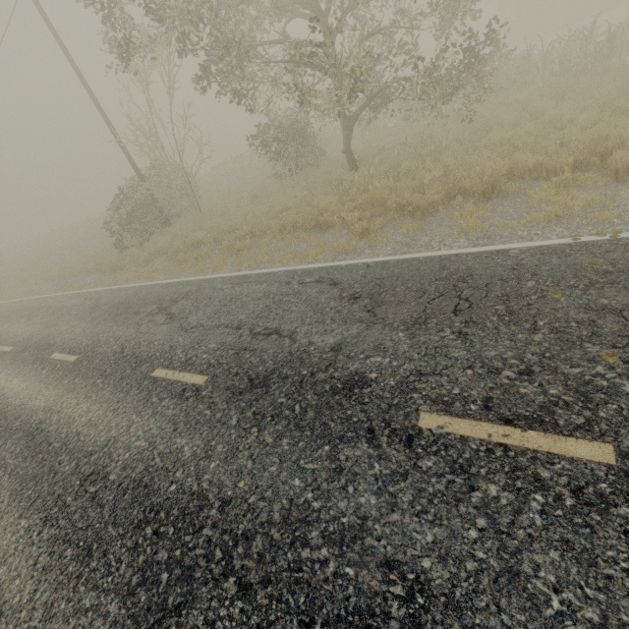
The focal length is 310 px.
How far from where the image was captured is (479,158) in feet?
28.6

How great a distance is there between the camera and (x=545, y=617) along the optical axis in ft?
6.48

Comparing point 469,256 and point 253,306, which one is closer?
point 469,256

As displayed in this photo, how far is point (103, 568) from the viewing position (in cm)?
335

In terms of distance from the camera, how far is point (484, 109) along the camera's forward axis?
1309 cm

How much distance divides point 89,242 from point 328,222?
26338 mm

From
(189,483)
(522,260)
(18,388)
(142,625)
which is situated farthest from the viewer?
(18,388)

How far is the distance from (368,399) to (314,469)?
3.22 feet

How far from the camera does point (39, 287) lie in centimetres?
1941

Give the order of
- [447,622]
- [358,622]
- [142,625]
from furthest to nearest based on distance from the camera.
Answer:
[142,625], [358,622], [447,622]

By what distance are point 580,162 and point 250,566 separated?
29.9 feet

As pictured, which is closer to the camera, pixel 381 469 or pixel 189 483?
pixel 381 469

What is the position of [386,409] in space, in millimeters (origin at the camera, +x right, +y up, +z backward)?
(812, -1066, -3535)

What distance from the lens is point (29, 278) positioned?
830 inches

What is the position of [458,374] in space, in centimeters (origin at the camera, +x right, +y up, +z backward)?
(163, -68, -355)

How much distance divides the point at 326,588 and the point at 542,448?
2121mm

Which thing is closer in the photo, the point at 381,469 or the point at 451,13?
the point at 381,469

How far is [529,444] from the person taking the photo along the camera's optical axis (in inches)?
108

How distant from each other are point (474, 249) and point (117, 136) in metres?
16.9

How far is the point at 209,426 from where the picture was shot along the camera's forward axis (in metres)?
4.36

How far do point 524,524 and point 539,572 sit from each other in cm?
29

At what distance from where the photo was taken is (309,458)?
3.42m
